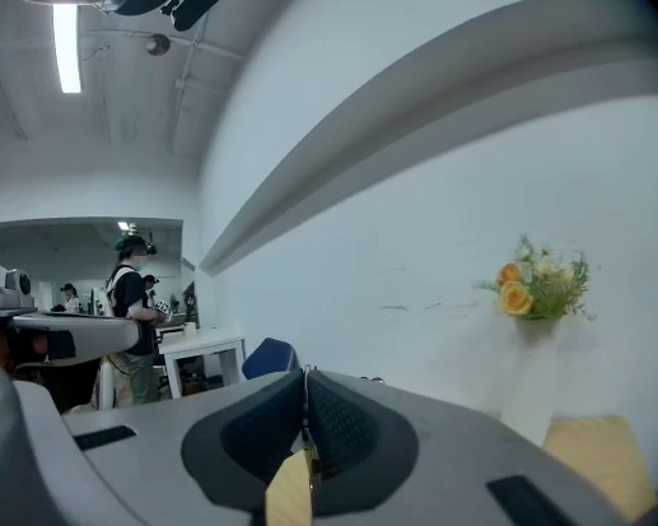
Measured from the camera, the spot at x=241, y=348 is 1.396 m away.
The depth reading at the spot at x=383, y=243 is 0.578 m.
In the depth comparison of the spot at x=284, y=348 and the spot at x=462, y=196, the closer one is the spot at x=462, y=196.
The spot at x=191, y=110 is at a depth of 1.709 m.
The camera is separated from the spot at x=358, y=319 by 0.635 m.
